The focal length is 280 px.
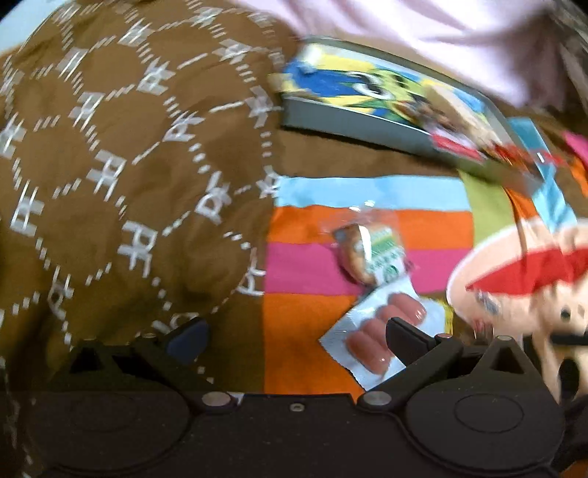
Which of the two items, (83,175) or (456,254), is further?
(456,254)

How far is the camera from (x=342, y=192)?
0.836 feet

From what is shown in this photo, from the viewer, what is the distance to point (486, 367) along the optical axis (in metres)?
0.064

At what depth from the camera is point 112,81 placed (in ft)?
0.554

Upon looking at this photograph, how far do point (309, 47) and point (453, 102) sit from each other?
23.6 cm

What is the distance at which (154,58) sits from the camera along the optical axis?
7.20 inches

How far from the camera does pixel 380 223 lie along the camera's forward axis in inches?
8.09

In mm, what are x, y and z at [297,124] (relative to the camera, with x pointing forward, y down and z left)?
(262, -134, 0)

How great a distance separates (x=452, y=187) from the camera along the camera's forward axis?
254 millimetres

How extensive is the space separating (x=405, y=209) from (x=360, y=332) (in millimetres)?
126

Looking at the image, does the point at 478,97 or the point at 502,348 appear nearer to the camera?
the point at 502,348

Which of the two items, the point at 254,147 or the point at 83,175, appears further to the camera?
the point at 254,147

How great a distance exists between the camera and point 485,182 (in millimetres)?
267

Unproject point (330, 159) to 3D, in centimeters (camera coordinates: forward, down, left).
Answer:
(27.4, -9.9, -3.5)

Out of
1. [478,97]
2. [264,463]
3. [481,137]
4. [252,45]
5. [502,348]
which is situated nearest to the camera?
[264,463]

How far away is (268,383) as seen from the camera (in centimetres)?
15.7

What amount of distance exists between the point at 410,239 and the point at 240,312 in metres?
0.157

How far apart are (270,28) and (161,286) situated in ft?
1.028

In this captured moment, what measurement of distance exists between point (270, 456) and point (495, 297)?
275 millimetres

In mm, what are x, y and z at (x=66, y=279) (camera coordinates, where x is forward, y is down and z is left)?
(143, 18, 164)

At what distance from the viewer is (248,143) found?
0.216 metres

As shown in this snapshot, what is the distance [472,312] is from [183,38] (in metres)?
0.386

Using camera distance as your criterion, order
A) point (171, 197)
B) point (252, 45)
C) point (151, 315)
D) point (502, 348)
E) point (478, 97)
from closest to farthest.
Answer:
point (502, 348) → point (151, 315) → point (171, 197) → point (252, 45) → point (478, 97)
